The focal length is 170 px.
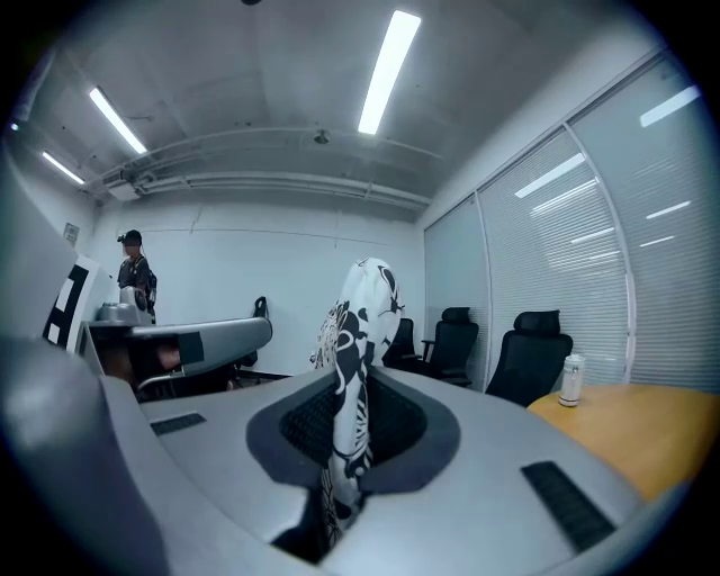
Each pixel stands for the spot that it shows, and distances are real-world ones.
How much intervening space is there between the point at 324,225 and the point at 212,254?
1.76 meters

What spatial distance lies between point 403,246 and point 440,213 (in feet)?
2.55

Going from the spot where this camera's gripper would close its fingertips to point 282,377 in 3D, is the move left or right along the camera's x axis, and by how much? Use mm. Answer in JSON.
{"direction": "left", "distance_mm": 1041}

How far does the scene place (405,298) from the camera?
2460 millimetres

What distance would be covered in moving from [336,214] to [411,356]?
219.3cm

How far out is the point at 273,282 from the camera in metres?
2.15

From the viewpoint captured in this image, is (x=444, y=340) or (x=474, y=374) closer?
(x=474, y=374)

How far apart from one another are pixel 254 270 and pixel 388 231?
6.811 feet

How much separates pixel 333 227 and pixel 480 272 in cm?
199.7

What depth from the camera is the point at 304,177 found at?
189.7 centimetres

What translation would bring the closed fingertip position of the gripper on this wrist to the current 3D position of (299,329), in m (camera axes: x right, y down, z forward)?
(-0.810, 0.545, 2.041)

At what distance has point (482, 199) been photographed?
1.34 meters

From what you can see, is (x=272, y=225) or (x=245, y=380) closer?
(x=245, y=380)

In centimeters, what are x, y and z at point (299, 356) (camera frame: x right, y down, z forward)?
(-82.1, 96.4, 209.9)

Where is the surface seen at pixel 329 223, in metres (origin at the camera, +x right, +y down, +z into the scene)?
(-0.479, -0.918, 2.433)

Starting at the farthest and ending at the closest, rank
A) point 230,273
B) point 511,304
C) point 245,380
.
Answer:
point 230,273
point 245,380
point 511,304

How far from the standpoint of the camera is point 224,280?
200.6cm

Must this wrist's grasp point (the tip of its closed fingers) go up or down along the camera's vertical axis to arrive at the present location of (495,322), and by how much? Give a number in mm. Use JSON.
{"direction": "down", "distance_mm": 266}

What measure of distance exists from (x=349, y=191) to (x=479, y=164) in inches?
63.36

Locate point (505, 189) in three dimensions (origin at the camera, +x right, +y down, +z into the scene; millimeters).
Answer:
(1230, -807, 1062)

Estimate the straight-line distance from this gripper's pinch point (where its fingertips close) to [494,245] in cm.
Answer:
167.4

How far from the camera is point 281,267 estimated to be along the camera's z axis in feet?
7.23

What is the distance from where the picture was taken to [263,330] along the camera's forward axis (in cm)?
12.3

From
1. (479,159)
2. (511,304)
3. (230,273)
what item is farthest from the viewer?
(230,273)

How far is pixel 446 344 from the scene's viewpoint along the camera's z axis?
1533mm

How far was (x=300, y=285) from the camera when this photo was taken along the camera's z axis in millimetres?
2226

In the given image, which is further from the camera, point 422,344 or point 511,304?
point 422,344
